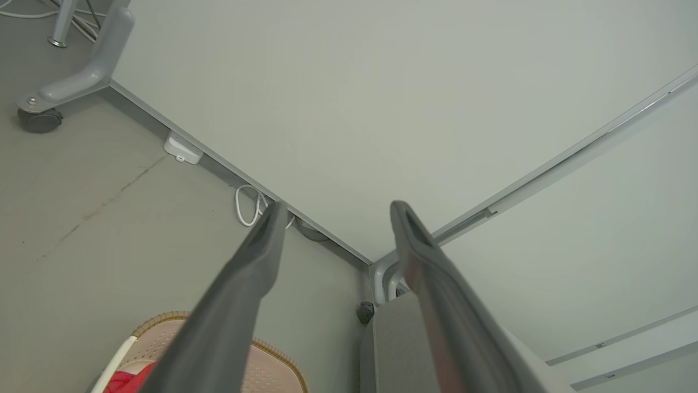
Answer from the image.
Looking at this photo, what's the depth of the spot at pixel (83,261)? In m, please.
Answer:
0.461 metres
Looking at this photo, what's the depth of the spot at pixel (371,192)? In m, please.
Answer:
0.810 metres
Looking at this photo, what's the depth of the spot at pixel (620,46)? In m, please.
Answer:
0.556 metres
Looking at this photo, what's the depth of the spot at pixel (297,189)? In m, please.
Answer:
0.810 metres
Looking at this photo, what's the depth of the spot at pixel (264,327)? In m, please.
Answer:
0.639 metres
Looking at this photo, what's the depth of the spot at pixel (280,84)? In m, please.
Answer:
0.631 metres
